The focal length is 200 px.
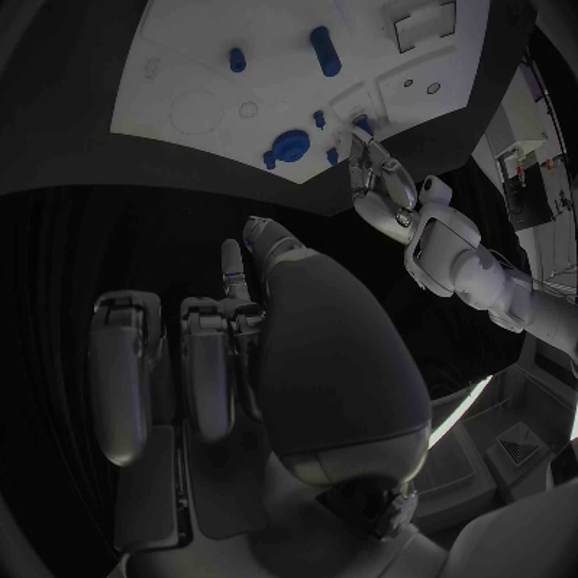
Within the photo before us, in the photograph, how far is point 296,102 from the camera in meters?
0.201

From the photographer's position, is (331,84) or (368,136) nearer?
(331,84)

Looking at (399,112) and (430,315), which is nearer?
(399,112)

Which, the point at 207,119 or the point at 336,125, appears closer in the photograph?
the point at 207,119

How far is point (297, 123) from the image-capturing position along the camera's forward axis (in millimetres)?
243

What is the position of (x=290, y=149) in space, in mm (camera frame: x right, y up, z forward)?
(3, 175, 275)

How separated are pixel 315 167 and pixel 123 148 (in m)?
0.354

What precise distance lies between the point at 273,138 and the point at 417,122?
0.893 ft

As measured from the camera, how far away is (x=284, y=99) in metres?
0.193

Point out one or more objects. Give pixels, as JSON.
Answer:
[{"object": "board", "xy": [274, 6]}]

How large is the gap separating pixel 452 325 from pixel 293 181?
1094 mm

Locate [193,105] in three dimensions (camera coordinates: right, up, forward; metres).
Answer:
(-0.104, 0.161, 0.159)

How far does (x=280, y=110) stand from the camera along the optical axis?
0.211 m

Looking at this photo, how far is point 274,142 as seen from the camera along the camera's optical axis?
0.268 meters

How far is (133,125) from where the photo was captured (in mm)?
144

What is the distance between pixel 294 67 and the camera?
0.458 feet

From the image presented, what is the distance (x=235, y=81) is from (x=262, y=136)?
0.115 metres

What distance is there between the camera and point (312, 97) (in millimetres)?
199
